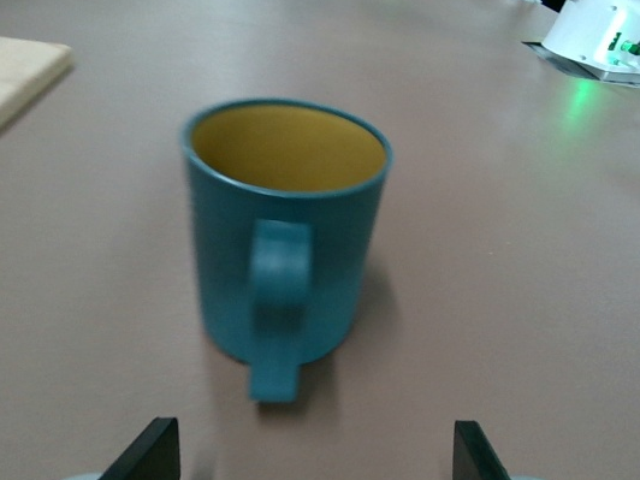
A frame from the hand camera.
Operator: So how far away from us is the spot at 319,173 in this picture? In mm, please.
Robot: Roughly 220 mm from the viewpoint.
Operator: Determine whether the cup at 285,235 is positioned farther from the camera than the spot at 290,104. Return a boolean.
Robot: False
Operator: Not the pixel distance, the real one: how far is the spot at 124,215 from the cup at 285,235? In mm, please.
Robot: They're about 170 mm apart.
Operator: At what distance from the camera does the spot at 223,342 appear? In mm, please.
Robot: About 206 mm from the camera.
